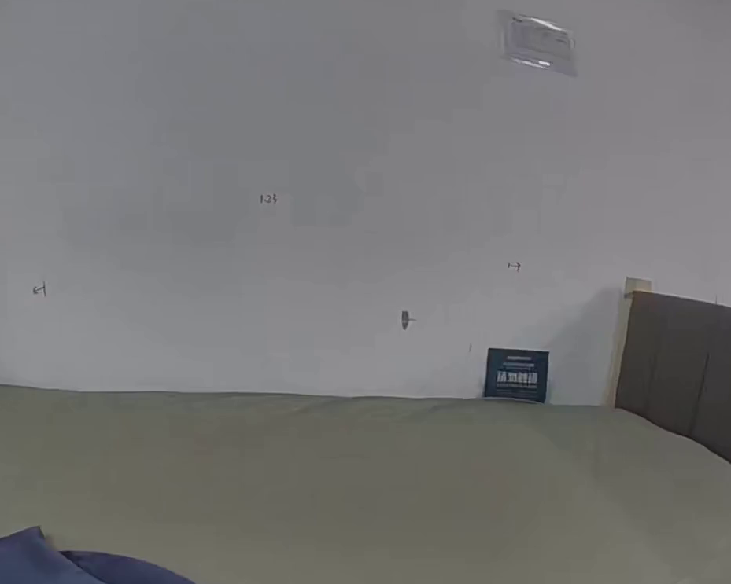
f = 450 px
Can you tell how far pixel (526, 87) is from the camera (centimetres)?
109.6 cm
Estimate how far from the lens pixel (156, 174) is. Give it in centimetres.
103.5 cm
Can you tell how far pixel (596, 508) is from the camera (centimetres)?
50.5 cm
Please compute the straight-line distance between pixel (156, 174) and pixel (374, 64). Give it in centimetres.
59.7 cm
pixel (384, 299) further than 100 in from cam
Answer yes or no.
no
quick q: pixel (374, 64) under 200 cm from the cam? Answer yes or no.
yes
